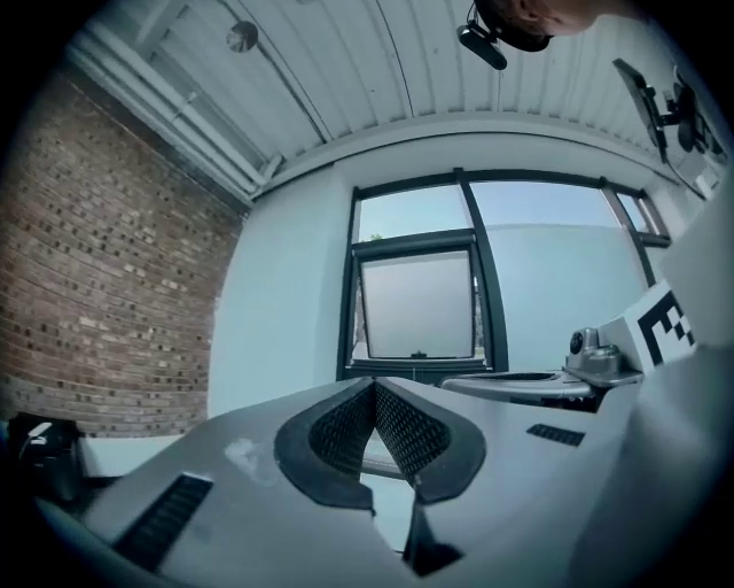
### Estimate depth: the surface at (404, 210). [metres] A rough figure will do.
1.3

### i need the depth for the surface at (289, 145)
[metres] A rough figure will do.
1.3

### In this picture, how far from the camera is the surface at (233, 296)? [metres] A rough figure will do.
1.2

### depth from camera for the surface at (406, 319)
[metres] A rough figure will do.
1.3

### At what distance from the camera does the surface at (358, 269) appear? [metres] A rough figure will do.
1.3

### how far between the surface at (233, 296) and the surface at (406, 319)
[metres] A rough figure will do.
1.4

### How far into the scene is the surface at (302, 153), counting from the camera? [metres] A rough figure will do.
1.4

